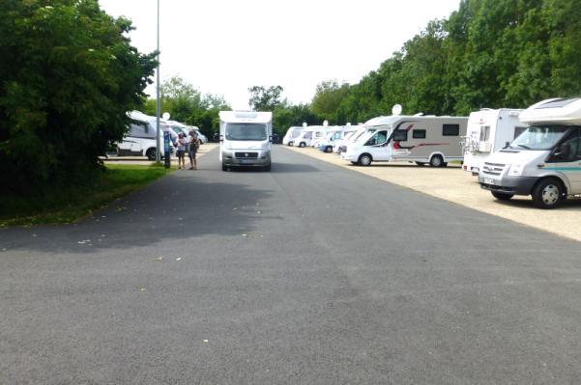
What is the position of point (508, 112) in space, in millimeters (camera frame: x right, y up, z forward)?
(7510, 2758, 20078)

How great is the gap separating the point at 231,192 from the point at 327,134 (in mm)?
37928

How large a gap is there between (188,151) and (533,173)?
54.9ft

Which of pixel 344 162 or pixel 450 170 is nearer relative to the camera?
pixel 450 170

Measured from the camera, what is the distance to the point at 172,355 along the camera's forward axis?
14.6 feet

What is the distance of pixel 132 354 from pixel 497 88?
137 ft

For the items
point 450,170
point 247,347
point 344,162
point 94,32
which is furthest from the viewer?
point 344,162

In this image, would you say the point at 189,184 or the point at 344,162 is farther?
the point at 344,162

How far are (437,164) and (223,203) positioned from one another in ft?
65.9

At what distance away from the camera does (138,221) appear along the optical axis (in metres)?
11.2

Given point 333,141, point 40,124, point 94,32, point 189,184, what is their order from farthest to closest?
point 333,141 → point 189,184 → point 94,32 → point 40,124

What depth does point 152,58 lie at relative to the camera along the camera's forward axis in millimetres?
17281

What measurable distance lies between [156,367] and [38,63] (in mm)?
8652

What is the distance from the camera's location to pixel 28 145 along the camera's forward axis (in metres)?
10.8

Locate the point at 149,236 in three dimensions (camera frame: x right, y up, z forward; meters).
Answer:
(-2.30, -0.73, 9.53)

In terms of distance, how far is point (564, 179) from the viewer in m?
14.6

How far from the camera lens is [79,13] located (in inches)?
473

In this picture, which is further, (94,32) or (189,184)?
(189,184)

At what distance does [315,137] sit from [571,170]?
49.1 metres

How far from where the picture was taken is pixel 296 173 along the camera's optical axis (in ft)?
82.9

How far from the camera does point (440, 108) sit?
51.8 meters

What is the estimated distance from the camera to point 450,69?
49219 mm

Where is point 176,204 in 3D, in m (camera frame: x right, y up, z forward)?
(-2.73, -0.28, 14.00)
